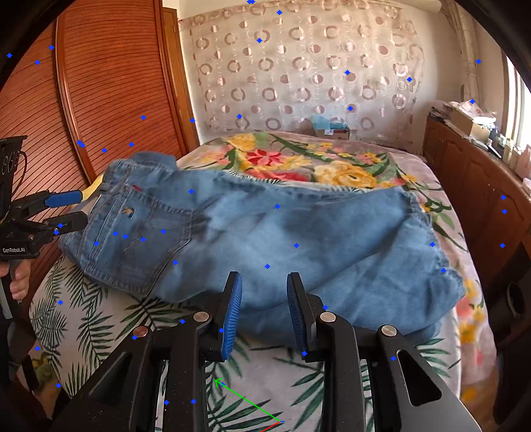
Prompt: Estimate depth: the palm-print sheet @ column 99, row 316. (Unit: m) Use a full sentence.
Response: The image puts the palm-print sheet @ column 99, row 316 at a depth of 0.179 m.

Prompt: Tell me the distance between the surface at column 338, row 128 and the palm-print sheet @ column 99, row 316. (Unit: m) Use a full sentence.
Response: The distance of the surface at column 338, row 128 from the palm-print sheet @ column 99, row 316 is about 1.894 m.

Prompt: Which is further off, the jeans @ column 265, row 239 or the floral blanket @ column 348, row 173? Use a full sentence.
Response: Looking at the jeans @ column 265, row 239 and the floral blanket @ column 348, row 173, the one further back is the floral blanket.

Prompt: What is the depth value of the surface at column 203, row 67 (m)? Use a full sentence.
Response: The camera depth at the surface at column 203, row 67 is 1.545 m.

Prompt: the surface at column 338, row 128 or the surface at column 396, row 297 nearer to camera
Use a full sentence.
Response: Out of the surface at column 338, row 128 and the surface at column 396, row 297, closest to the camera is the surface at column 396, row 297.

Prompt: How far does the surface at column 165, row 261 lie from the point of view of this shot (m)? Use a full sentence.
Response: From the viewpoint of this photo, the surface at column 165, row 261 is 0.188 m away.

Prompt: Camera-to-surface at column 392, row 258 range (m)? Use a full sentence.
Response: From where the picture was taken, the surface at column 392, row 258 is about 0.170 m away.

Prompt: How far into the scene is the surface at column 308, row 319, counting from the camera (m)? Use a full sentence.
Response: In camera coordinates, the surface at column 308, row 319 has a depth of 0.077 m.

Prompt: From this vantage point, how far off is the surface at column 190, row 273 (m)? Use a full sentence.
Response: The surface at column 190, row 273 appears at a camera distance of 0.170 m.

